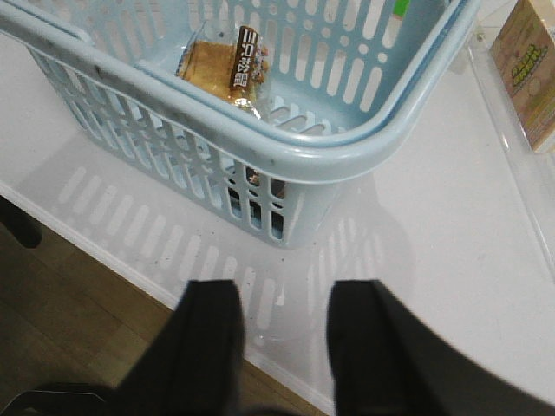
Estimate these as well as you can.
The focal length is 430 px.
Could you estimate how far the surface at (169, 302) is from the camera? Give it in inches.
The depth is 14 in.
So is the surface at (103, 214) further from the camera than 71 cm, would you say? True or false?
false
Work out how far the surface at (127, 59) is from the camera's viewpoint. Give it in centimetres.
About 44 cm.
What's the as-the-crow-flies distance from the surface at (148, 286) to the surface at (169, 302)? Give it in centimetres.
About 2 cm.
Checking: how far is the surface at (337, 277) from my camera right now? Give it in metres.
It's about 0.37 m away.
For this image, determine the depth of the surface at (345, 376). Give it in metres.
Somewhere near 0.09 m.
